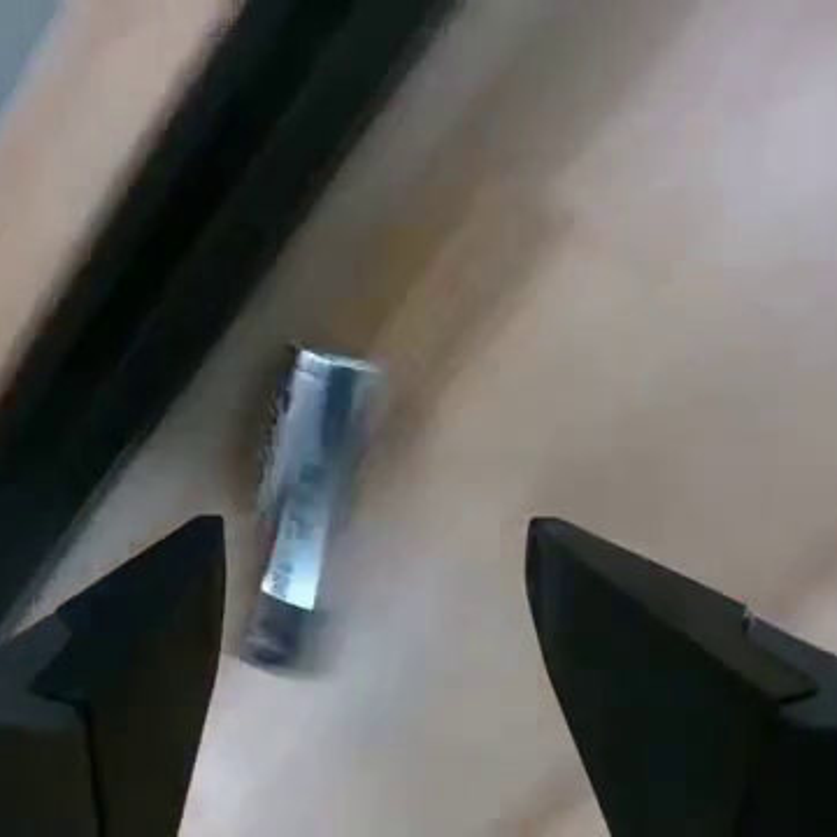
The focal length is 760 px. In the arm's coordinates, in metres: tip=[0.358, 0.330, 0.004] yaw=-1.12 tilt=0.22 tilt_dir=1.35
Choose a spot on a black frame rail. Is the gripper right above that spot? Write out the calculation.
Black frame rail: at (198, 256)
Spot straight below the gripper: (390, 546)
Error right in the image ~ -0.025 m
Error up in the image ~ 0.042 m
Image right, in the arm's axes = (cos(yaw), sin(yaw)) = (cos(-1.12), sin(-1.12)) = (0.436, -0.900)
Image up, in the arm's axes = (-sin(yaw), cos(yaw)) = (0.900, 0.436)
Move = error right * image right + error up * image up = -0.025 * (0.436, -0.900) + 0.042 * (0.900, 0.436) = (0.027, 0.041) m
Goal = tip + move = (0.358, 0.330) + (0.027, 0.041) = (0.385, 0.371) m
Distance to move = sqrt(0.027**2 + 0.041**2) = 0.049 m
Lined up (within 0.02 m)? 0.049 >= 0.02, so no
